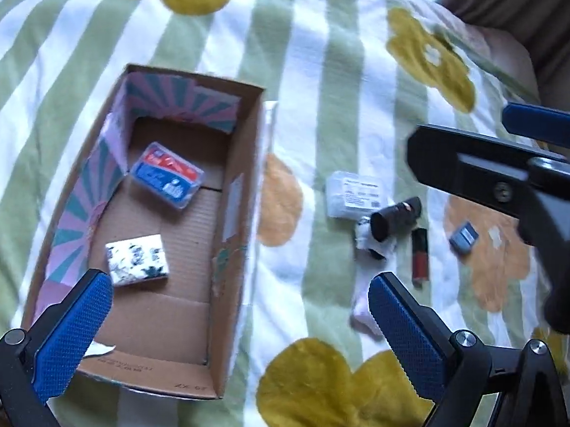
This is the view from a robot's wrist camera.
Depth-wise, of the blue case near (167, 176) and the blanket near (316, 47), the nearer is the blue case.
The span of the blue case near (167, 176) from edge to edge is 5.8 centimeters.
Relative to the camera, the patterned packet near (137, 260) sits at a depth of 33.0 centimeters.
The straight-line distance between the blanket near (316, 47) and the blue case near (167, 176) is 37.3 centimeters.
